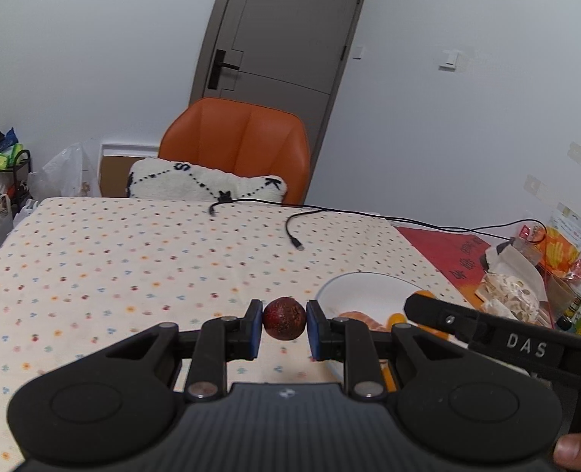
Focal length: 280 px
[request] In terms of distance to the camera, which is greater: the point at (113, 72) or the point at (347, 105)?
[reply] The point at (347, 105)
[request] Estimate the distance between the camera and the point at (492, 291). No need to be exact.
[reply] 42 centimetres
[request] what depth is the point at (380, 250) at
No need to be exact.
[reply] 51 centimetres
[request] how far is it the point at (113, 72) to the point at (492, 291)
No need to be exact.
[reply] 183 centimetres
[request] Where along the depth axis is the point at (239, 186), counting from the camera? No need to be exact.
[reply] 81 centimetres
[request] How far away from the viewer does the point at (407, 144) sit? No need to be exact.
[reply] 117 centimetres
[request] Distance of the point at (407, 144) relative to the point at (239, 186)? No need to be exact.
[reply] 82 centimetres
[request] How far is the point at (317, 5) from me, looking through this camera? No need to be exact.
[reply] 131 centimetres
